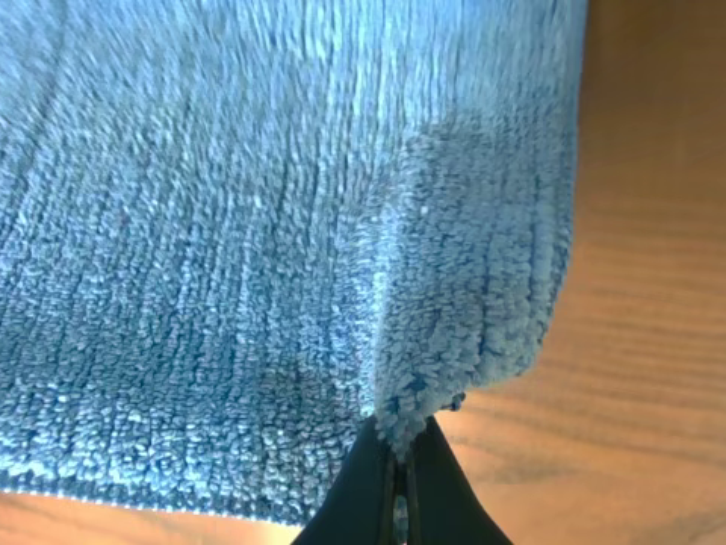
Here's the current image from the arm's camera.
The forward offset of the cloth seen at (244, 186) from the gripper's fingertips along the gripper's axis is 77 mm.
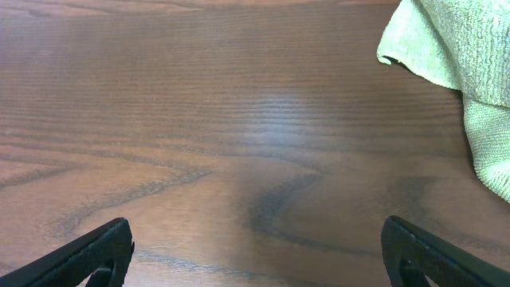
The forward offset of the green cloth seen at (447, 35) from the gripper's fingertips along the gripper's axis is 129 mm.
